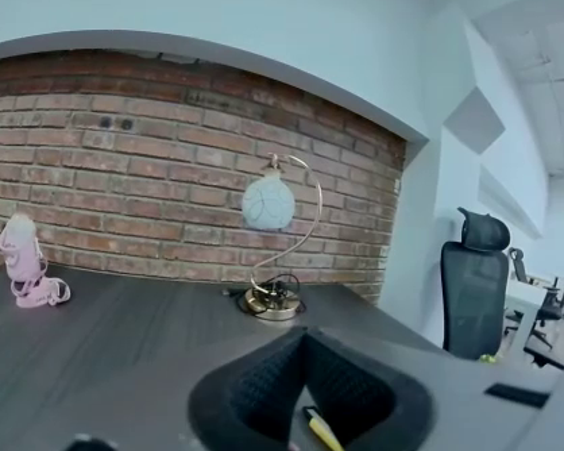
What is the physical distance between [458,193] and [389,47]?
2.229 feet

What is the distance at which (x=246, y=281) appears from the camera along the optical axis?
0.663 meters

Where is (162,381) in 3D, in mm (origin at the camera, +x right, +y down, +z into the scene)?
(-179, 222, 233)

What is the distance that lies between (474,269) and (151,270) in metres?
1.137

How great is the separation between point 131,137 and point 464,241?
1141 millimetres

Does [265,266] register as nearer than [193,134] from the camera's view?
No

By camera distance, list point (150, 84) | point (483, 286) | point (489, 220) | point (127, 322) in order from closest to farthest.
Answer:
point (127, 322) → point (150, 84) → point (483, 286) → point (489, 220)

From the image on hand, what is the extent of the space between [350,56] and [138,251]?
900mm

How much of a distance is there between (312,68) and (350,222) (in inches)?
21.66

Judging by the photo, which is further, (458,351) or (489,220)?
(489,220)

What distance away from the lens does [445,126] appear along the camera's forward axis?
63.8 cm

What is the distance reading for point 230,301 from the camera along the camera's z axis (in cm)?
51.9

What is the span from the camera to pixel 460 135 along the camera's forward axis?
0.666 m

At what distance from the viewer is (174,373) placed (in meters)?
0.255

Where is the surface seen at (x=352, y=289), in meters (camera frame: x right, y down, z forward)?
(0.300, 0.277, 0.813)

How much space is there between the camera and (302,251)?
2.352 feet

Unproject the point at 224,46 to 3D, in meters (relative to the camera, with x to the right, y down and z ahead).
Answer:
(-0.162, -0.466, 0.432)

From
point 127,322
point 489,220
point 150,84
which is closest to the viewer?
point 127,322

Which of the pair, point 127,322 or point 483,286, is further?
point 483,286

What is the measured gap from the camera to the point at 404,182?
0.811 meters

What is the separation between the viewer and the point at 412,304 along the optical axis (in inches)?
27.84

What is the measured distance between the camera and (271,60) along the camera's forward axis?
0.471 meters

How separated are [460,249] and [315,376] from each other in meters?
0.808
